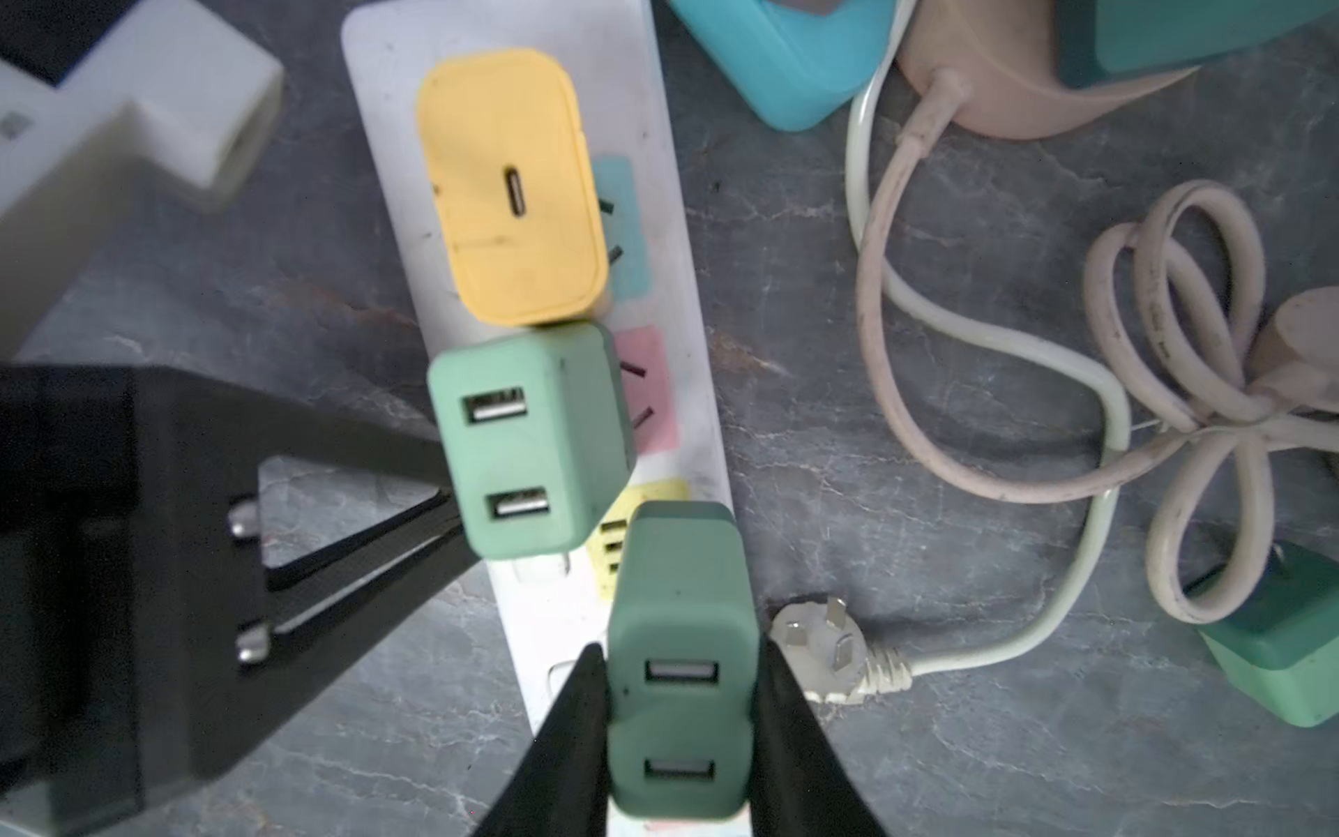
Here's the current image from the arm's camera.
the yellow plug at <499, 117> span across ... 2.9 centimeters
range the green plug at <685, 635> to the green charger at <527, 393> ... 4.9 centimeters
proximity winner the white power strip at <402, 36> vs the yellow plug at <499, 117> ... the yellow plug
